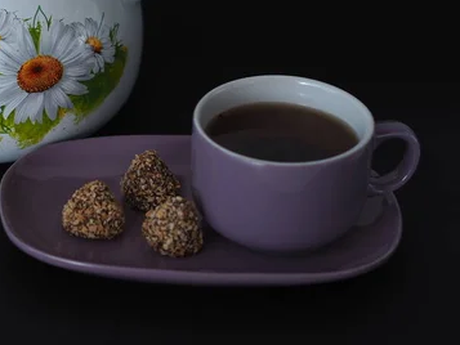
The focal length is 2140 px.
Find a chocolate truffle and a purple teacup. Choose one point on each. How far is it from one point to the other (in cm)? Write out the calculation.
Chocolate truffle: pixel (173, 228), depth ~ 119.1 cm
Purple teacup: pixel (290, 186), depth ~ 115.6 cm
Offset in the image plane ~ 6.7 cm
Depth offset = 119.1 - 115.6 = 3.5 cm
Total distance = sqrt(offset in the image plane**2 + depth offset**2) = sqrt(6.7**2 + 3.5**2) = 7.6 cm
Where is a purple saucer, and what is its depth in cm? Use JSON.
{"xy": [134, 255], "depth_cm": 120.5}
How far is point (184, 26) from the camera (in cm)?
149.6
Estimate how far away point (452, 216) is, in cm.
127.3
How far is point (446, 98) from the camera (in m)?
1.394
